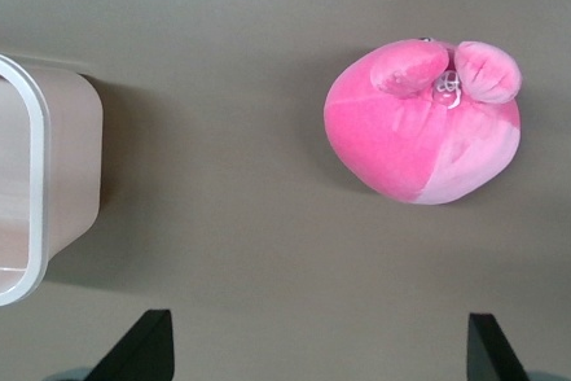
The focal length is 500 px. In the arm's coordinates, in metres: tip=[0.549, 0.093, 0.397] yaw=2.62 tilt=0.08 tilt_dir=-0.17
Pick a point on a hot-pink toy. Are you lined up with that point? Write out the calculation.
Hot-pink toy: at (421, 115)
Where the gripper would land: (368, 164)
Error right in the picture ≈ 0.044 m
Error up in the picture ≈ 0.046 m
Picture right, in the arm's axes = (cos(yaw), sin(yaw)) = (cos(2.62), sin(2.62)) = (-0.867, 0.498)
Picture up, in the arm's axes = (-sin(yaw), cos(yaw)) = (-0.498, -0.867)
Move = error right · picture right + error up · picture up = 0.044 · (-0.867, 0.498) + 0.046 · (-0.498, -0.867) = (-0.061, -0.018) m
Target = tip + move = (0.549, 0.093) + (-0.061, -0.018) = (0.488, 0.075) m
Length of the move = √((-0.061)² + (-0.018)²) = 0.064 m
Lined up (within 0.02 m)? 0.064 ≥ 0.02, so no
